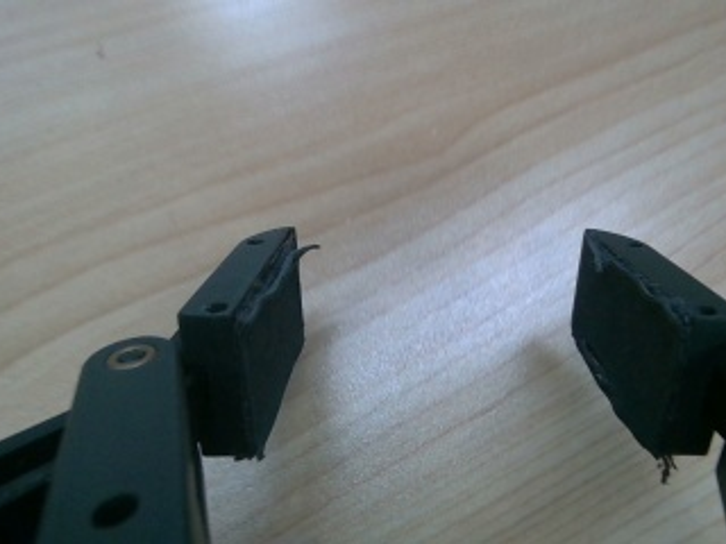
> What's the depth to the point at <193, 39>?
0.167 meters
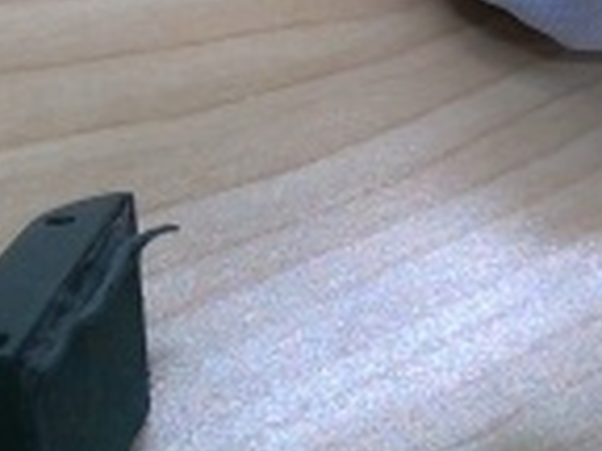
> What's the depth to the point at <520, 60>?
0.148 meters
